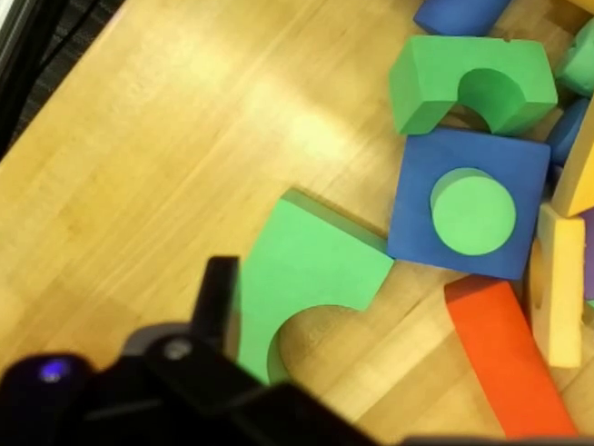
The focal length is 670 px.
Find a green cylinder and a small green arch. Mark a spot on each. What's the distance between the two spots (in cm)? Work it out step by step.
Green cylinder: pixel (474, 212), depth ~ 31.6 cm
Small green arch: pixel (474, 53), depth ~ 33.8 cm
Difference across the image ~ 8.1 cm
Depth difference = 33.8 - 31.6 = 2.2 cm
Distance = sqrt(difference across the image**2 + depth difference**2) = sqrt(8.1**2 + 2.2**2) = 8.4 cm
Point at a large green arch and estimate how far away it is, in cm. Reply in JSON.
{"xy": [294, 264], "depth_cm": 38.4}
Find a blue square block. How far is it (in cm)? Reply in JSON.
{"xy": [417, 186], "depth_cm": 36.5}
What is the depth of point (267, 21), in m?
0.400
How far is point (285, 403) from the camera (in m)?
0.092
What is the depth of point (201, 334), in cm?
12.1
